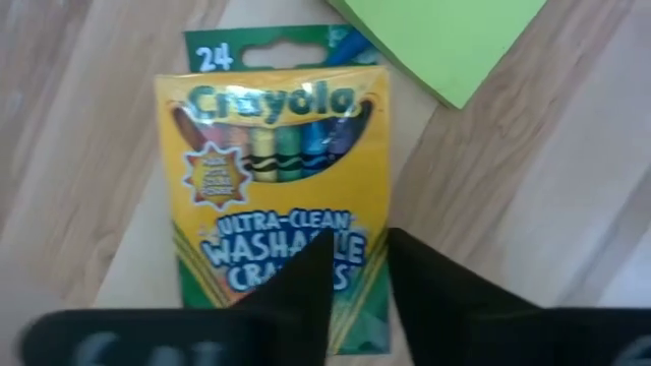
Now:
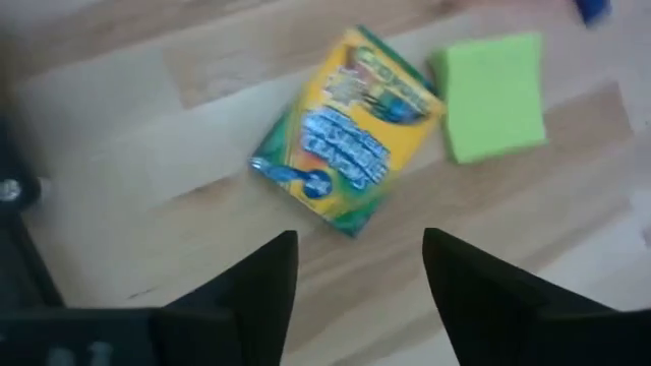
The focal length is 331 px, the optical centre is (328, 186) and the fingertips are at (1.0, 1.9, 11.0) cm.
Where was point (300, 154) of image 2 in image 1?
[239, 299]
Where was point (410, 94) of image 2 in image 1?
[311, 102]
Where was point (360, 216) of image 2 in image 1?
[372, 315]
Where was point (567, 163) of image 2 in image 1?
out of view
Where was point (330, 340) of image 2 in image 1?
out of view
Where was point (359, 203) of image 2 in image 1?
[361, 302]
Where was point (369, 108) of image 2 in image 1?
[272, 176]
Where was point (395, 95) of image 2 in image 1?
[294, 123]
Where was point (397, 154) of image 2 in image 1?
[363, 208]
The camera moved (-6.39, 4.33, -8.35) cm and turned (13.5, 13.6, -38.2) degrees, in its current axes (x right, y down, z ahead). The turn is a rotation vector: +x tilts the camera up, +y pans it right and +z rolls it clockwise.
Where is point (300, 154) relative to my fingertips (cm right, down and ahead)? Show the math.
Same point in image 1: (239, 299)
Lens distortion: small
Without the rotation = (239, 299) rotated by (-13.5, -13.6, 38.2) degrees = (45, 279)
Shift in x = 45 − 300 = -255 px
Pixels from centre = 45 − 328 = -283 px
Depth = (focal length × move right − pixels from centre × move ahead) ÷ shift = (331 × (-6.39) − (-283) × (-8.35)) ÷ (-255) = (-2115.09 − 2363.05) ÷ (-255) = -4478.14 ÷ (-255) = 17.6 cm
Right of the camera = (x − centre x) × depth ÷ focal length = (300 − 328) × 17.6 ÷ 331 = -1.5 cm
Down from the camera = (y − centre y) × depth ÷ focal length = (154 − 186) × 17.6 ÷ 331 = -1.7 cm
Offset = (right, down, depth) − fingertips = (-1.5, -1.7, 17.6) − (1.0, 1.9, 11.0) = (-2.5, -3.6, 6.6) cm
If I closed now, would that point be between the fingertips? no
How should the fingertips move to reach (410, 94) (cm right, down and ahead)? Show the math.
Same point in image 1: (311, 102)
Lens distortion: small
Without the rotation = (311, 102) rotated by (-13.5, -13.6, 38.2) degrees = (268, 158)
Shift in x = 268 − 410 = -142 px
Pixels from centre = 268 − 328 = -60 px
Depth = (focal length × move right − pixels from centre × move ahead) ÷ shift = (331 × (-6.39) − (-60) × (-8.35)) ÷ (-142) = (-2115.09 − 501) ÷ (-142) = -2616.09 ÷ (-142) = 18.4 cm
Right of the camera = (x − centre x) × depth ÷ focal length = (410 − 328) × 18.4 ÷ 331 = 4.6 cm
Down from the camera = (y − centre y) × depth ÷ focal length = (94 − 186) × 18.4 ÷ 331 = -5.1 cm
Offset = (right, down, depth) − fingertips = (4.6, -5.1, 18.4) − (1.0, 1.9, 11.0) = (3.6, -7.0, 7.4) cm
If I closed now, would that point be between the fingertips? no
